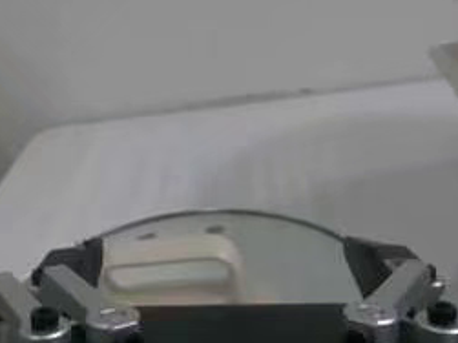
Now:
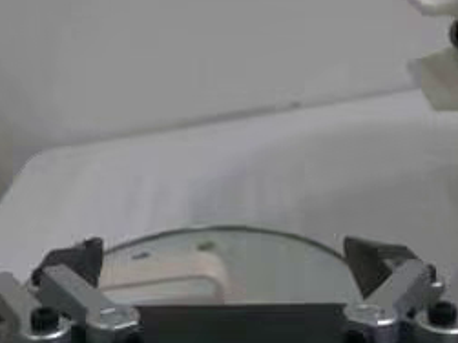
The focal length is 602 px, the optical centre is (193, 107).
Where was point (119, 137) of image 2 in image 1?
[125, 118]
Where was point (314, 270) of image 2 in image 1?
[327, 257]
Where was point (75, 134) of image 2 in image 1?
[81, 112]
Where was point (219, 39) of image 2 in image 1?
[231, 21]
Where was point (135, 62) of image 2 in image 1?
[145, 42]
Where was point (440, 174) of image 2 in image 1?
[454, 165]
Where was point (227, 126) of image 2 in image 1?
[235, 110]
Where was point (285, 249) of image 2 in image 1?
[295, 235]
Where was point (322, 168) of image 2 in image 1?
[332, 156]
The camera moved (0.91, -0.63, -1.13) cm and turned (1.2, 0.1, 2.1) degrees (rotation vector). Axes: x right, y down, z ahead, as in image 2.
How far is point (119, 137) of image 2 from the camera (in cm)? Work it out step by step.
In image 1: (125, 118)
Lens distortion: small
With the camera's turn undone = (125, 118) rotated by (-1.2, -0.1, -2.1) degrees = (125, 133)
Shift in x = 125 - 119 = 6 px, too small to triangulate
Estimated depth: about 75.6 cm
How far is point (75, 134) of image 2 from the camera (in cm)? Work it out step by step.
In image 1: (81, 112)
Lens distortion: small
With the camera's turn undone = (81, 112) rotated by (-1.2, -0.1, -2.1) degrees = (80, 129)
Shift in x = 80 - 75 = 5 px, too small to triangulate
Estimated depth: about 76.0 cm
